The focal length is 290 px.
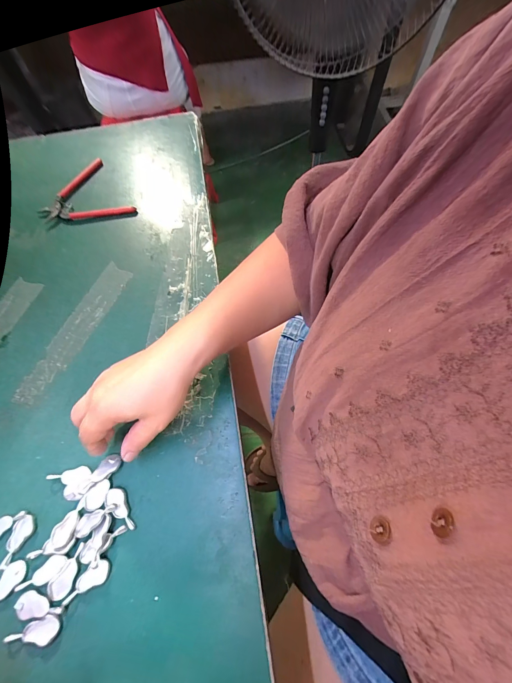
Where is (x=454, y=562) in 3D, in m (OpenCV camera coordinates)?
(0.087, 0.097, 0.128)

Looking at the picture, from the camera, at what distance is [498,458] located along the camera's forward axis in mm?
132

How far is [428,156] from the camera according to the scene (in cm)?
15.4

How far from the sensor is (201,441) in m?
0.296

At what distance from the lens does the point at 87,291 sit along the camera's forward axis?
0.386 meters

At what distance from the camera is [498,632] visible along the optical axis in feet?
0.370

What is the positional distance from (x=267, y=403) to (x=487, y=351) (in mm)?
356

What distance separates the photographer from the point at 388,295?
17.3cm

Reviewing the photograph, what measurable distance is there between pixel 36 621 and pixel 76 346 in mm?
254

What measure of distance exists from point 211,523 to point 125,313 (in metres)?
0.258

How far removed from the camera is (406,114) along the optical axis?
175mm

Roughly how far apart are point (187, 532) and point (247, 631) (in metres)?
0.086

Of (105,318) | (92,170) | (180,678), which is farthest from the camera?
(92,170)

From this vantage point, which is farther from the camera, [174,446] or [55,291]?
[55,291]

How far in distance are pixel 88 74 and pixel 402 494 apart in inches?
51.65

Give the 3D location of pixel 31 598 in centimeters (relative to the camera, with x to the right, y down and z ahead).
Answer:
(-19.0, 21.7, 24.6)

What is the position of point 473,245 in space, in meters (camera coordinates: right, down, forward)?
(0.108, -0.048, 0.145)

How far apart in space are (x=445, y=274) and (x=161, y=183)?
0.457 m

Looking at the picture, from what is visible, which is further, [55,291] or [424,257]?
[55,291]

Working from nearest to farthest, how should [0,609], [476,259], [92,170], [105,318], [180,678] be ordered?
[476,259] → [180,678] → [0,609] → [105,318] → [92,170]

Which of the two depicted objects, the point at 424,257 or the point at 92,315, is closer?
the point at 424,257

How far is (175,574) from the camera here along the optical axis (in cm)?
24.9

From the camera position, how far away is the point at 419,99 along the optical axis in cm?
17.2
